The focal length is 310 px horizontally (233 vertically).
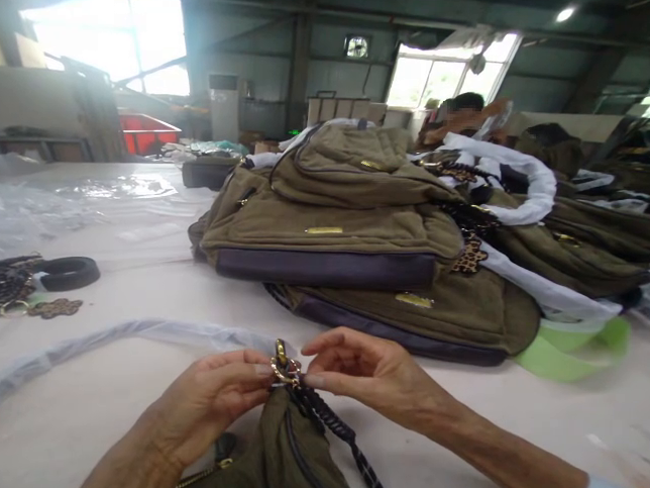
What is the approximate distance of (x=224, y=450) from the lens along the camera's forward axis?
231 millimetres

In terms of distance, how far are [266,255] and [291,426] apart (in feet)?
0.759

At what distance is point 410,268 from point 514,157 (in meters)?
0.354

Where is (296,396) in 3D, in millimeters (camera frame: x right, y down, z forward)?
(-22, 159, 236)

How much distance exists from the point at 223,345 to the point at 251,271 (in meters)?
0.120

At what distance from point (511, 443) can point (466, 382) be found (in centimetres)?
14.8

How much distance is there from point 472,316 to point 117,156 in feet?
8.833

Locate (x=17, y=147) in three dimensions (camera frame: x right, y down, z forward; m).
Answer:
(-1.959, -0.826, 1.802)

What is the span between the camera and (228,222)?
0.417 m

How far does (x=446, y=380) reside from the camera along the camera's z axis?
36.5cm

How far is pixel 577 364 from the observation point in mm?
411

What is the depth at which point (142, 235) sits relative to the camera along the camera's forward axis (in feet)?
2.169

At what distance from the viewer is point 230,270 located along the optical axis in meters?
0.379

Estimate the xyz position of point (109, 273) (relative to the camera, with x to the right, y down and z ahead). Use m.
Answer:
(-0.379, 0.067, 0.502)

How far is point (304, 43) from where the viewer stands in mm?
5700

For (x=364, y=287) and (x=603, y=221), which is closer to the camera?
(x=364, y=287)

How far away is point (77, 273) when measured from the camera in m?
0.465

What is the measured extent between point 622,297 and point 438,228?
397mm

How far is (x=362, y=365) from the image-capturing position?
0.279 m

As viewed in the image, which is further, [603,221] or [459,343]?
[603,221]
